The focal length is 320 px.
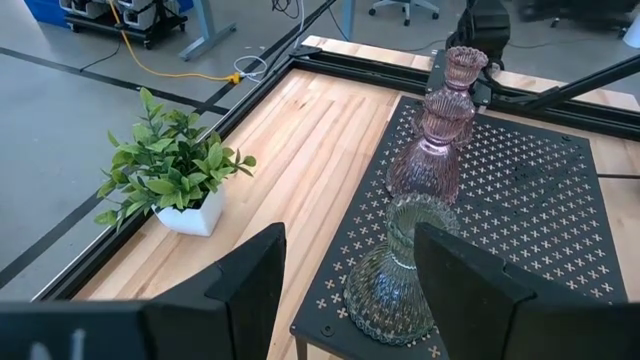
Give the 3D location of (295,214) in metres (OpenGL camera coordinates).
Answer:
(-0.039, -0.045, -0.461)

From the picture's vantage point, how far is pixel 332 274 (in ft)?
0.817

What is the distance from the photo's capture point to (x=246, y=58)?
9.121 ft

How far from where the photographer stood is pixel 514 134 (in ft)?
1.216

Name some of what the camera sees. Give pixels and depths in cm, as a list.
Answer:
- greenish holder (394, 275): 20.5 cm

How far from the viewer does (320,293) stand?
23.8 centimetres

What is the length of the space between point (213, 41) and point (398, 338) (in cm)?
327.1

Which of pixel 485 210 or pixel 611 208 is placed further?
pixel 611 208

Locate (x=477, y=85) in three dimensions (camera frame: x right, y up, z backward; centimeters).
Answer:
(32.5, 20.5, -67.7)

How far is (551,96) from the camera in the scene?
60.5 cm

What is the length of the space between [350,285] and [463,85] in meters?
0.227

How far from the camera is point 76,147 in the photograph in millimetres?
1935

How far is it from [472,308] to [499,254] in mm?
228

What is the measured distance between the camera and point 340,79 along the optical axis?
2.402 feet

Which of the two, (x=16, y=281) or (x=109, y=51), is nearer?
(x=16, y=281)

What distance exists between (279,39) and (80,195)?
2.150m

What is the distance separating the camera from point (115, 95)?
91.79 inches

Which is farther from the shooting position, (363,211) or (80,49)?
(80,49)
